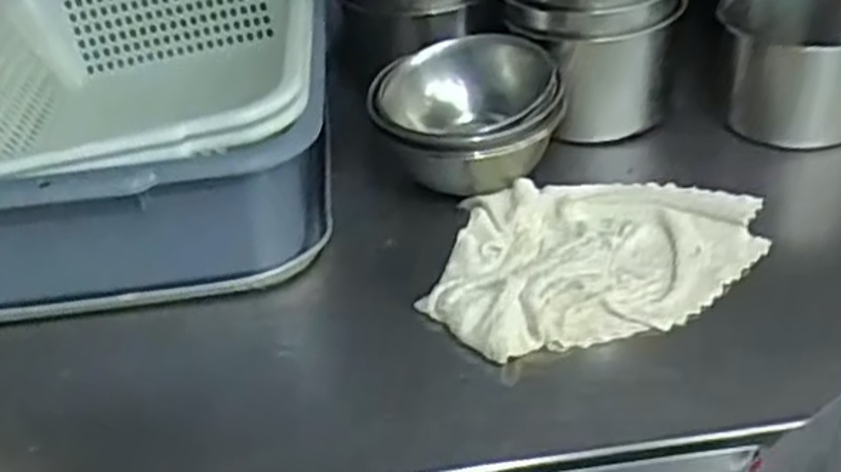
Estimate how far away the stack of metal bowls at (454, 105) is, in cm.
81.1
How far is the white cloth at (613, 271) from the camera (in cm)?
71.8
